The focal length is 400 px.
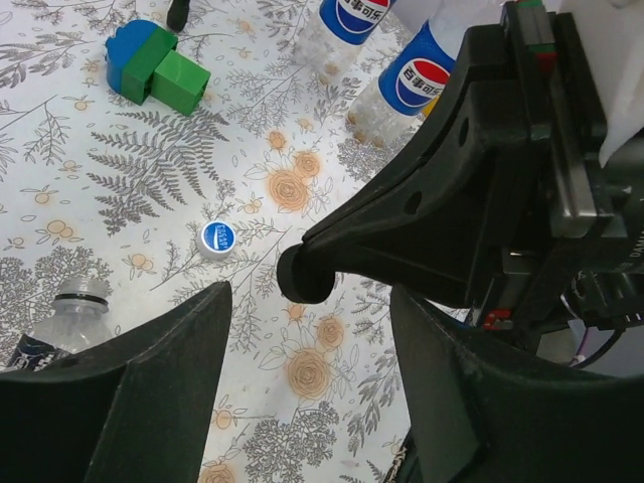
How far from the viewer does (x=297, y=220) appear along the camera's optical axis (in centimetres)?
37.9

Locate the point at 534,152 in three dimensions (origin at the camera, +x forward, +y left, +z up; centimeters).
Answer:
(9.4, -5.3, 2.2)

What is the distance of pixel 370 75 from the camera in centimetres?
51.0

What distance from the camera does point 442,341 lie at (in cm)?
9.2

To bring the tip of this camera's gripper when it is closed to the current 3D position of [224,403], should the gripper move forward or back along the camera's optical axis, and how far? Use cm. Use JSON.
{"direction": "forward", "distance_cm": 14.4}

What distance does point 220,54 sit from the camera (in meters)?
0.406

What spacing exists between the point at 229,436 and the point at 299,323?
10.3 centimetres

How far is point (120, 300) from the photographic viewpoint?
0.933ft

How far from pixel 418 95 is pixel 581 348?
0.397 meters

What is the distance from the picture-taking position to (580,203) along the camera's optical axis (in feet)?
0.286

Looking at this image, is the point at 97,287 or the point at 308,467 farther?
the point at 308,467

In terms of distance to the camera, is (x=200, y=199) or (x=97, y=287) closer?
(x=97, y=287)

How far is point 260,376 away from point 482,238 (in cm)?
23.4

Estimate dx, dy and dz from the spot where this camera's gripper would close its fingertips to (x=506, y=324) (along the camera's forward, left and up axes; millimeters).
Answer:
(4, -77, -13)

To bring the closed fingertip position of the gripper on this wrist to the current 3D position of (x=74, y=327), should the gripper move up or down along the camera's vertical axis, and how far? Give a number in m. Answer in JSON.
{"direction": "down", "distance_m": 0.030}

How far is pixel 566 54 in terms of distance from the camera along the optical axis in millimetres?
104

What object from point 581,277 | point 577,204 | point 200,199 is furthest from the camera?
point 581,277

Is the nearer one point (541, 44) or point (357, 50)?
point (541, 44)

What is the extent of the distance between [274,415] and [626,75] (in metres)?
0.296

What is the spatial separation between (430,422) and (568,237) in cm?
5.6

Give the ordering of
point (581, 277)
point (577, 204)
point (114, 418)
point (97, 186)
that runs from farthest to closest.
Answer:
1. point (581, 277)
2. point (97, 186)
3. point (577, 204)
4. point (114, 418)

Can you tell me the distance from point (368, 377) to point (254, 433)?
114 mm

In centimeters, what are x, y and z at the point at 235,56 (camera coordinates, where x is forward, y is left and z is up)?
(41.5, 8.3, 19.9)

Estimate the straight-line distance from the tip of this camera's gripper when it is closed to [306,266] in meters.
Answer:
0.040

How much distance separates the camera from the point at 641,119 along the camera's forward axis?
85 millimetres

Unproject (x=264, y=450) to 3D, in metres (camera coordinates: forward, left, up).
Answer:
(0.294, 0.037, -0.154)

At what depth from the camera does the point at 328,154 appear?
16.81 inches
